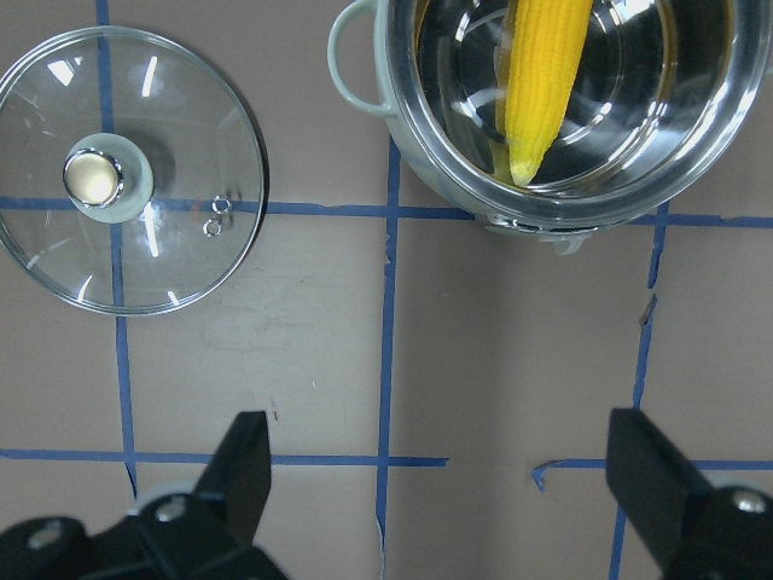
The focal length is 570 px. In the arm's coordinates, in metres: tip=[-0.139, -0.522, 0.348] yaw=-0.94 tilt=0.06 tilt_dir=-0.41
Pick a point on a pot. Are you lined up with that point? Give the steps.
Pot: pixel (672, 71)
Where the gripper would land: (398, 263)
Offset right in the picture ≈ 0.196 m
Offset up in the picture ≈ 0.144 m
Picture right, in the arm's axes = (cos(yaw), sin(yaw)) = (cos(-0.94), sin(-0.94)) = (0.590, -0.808)
Picture up, in the arm's axes = (-sin(yaw), cos(yaw)) = (0.808, 0.590)
Move = offset right · picture right + offset up · picture up = 0.196 · (0.590, -0.808) + 0.144 · (0.808, 0.590) = (0.232, -0.073) m
Goal = tip + move = (-0.139, -0.522) + (0.232, -0.073) = (0.093, -0.595) m
Distance to move = √(0.232² + (-0.073)²) = 0.243 m
Lined up (within 0.02 m)? 0.243 ≥ 0.02, so no
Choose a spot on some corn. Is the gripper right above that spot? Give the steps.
Corn: pixel (551, 27)
Where the gripper would land: (398, 263)
Offset right in the picture ≈ 0.102 m
Offset up in the picture ≈ 0.170 m
Picture right, in the arm's axes = (cos(yaw), sin(yaw)) = (cos(-0.94), sin(-0.94)) = (0.590, -0.808)
Picture up, in the arm's axes = (-sin(yaw), cos(yaw)) = (0.808, 0.590)
Move = offset right · picture right + offset up · picture up = 0.102 · (0.590, -0.808) + 0.170 · (0.808, 0.590) = (0.198, 0.018) m
Goal = tip + move = (-0.139, -0.522) + (0.198, 0.018) = (0.059, -0.504) m
Distance to move = √(0.198² + 0.018²) = 0.199 m
Lined up (within 0.02 m)? 0.199 ≥ 0.02, so no
